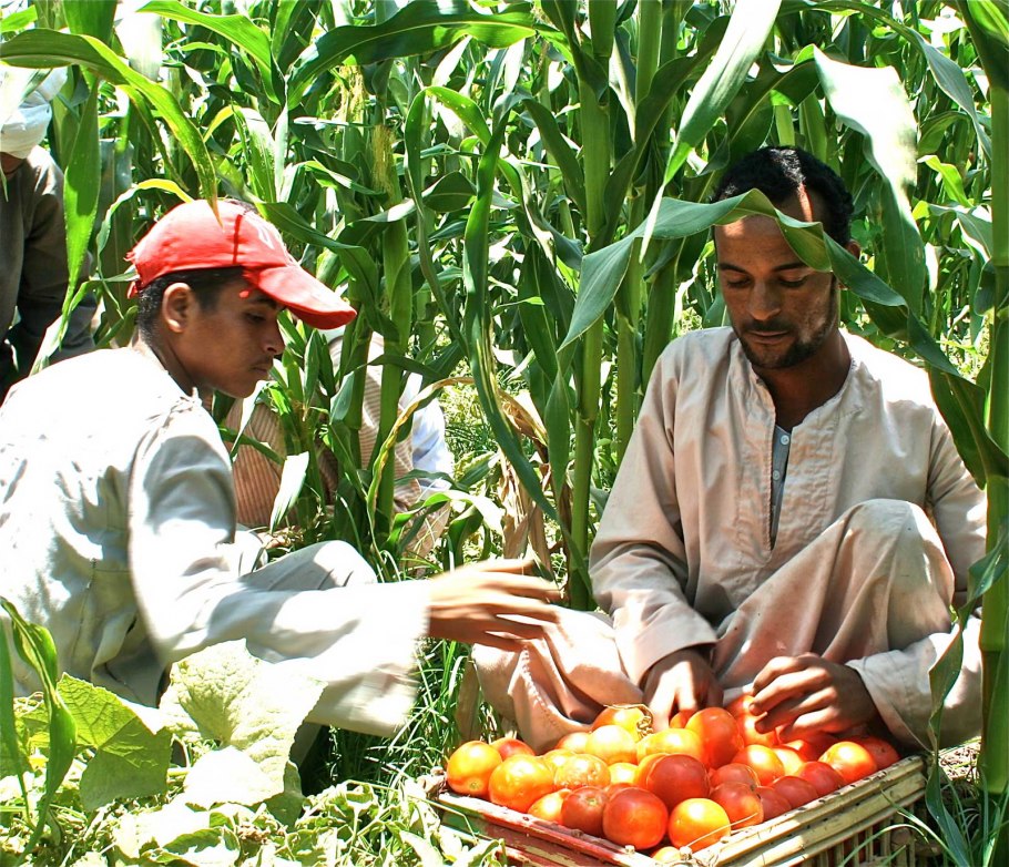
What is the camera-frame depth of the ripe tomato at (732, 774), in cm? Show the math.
Edge pixels: (710, 776), (757, 777)
True size parallel to the image plane ≈ 6.9 cm
Apparent size = √((757 − 710)² + (777 − 776)²) = 47 px
Focal length ≈ 1250 px
Depth = focal length × true size ÷ apparent size = 1250 × 6.9 ÷ 47 = 183.5 cm
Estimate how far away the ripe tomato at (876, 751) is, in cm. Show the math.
Edge pixels: (852, 740), (899, 760)
True size parallel to the image plane ≈ 8.1 cm
Apparent size = √((899 − 852)² + (760 − 740)²) = 51 px
Depth = focal length × true size ÷ apparent size = 1250 × 8.1 ÷ 51 = 198.5 cm
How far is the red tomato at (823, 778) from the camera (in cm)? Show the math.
Edge pixels: (805, 762), (835, 791)
True size parallel to the image plane ≈ 6.1 cm
Apparent size = √((835 − 805)² + (791 − 762)²) = 42 px
Depth = focal length × true size ÷ apparent size = 1250 × 6.1 ÷ 42 = 181.5 cm
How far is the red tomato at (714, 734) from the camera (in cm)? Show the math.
Edge pixels: (703, 709), (729, 763)
True size parallel to the image plane ≈ 9.3 cm
Apparent size = √((729 − 703)² + (763 − 709)²) = 60 px
Depth = focal length × true size ÷ apparent size = 1250 × 9.3 ÷ 60 = 193.8 cm
